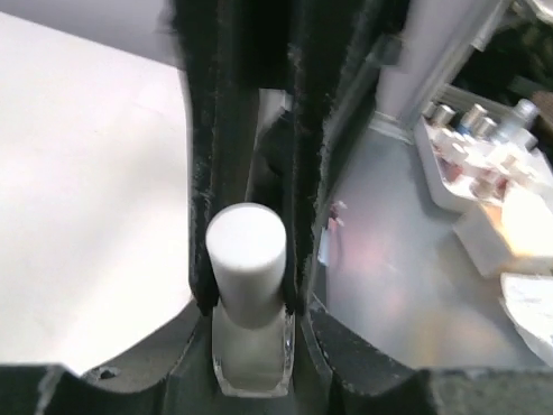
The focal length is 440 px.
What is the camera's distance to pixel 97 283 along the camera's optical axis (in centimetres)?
47.4

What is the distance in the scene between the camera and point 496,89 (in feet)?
9.087

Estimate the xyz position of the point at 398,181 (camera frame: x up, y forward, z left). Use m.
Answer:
(0.045, 0.781, -0.213)

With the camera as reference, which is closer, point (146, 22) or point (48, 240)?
point (48, 240)

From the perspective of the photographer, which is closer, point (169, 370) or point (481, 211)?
point (169, 370)

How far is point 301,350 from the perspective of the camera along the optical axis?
100 mm

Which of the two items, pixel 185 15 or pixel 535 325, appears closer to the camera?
pixel 185 15

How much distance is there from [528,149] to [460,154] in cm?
28.4

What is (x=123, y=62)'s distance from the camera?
0.748 meters

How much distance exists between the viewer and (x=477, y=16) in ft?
2.436

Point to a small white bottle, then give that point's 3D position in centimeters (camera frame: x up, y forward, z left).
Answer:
(254, 371), at (-4.5, 11.7, 0.6)

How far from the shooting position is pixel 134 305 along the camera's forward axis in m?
0.472

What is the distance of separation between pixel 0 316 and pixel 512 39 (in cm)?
303.1

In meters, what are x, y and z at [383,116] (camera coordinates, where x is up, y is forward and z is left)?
(0.180, 0.897, -0.211)

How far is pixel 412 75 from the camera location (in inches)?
32.95

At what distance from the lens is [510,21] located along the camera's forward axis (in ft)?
7.025

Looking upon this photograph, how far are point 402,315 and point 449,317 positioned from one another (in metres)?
0.078

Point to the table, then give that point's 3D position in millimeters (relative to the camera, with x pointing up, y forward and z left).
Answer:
(34, 186), at (25, 527, 296)

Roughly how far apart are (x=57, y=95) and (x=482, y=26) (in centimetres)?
68.4
